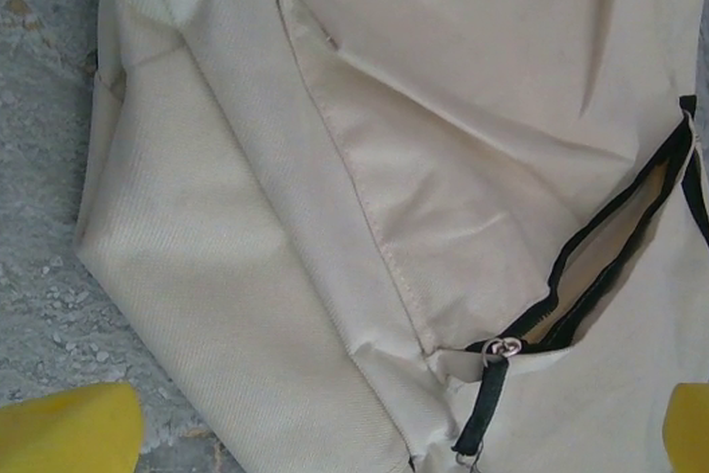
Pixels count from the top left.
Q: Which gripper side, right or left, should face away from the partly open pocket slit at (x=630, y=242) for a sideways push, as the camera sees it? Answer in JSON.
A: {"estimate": "left"}
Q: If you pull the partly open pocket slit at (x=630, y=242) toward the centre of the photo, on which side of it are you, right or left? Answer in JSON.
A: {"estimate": "left"}
